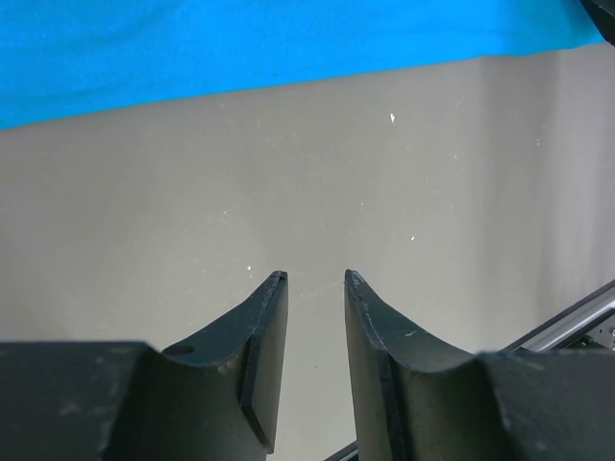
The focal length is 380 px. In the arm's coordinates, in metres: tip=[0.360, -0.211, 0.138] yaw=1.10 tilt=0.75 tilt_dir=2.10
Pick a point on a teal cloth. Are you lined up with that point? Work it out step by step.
Teal cloth: pixel (240, 48)
Spot straight below the gripper: (235, 219)
Error right in the picture ≈ 0.006 m
Error up in the picture ≈ 0.105 m
Picture right, in the arm's axes = (cos(yaw), sin(yaw)) = (cos(1.10), sin(1.10)) = (0.454, 0.891)
Picture up, in the arm's axes = (-sin(yaw), cos(yaw)) = (-0.891, 0.454)
Move = error right × picture right + error up × picture up = 0.006 × (0.454, 0.891) + 0.105 × (-0.891, 0.454) = (-0.091, 0.053) m
Goal = tip + move = (0.360, -0.211) + (-0.091, 0.053) = (0.269, -0.158) m
Distance to move = √((-0.091)² + 0.053²) = 0.105 m
Lined up (within 0.02 m)? 0.105 ≥ 0.02, so no
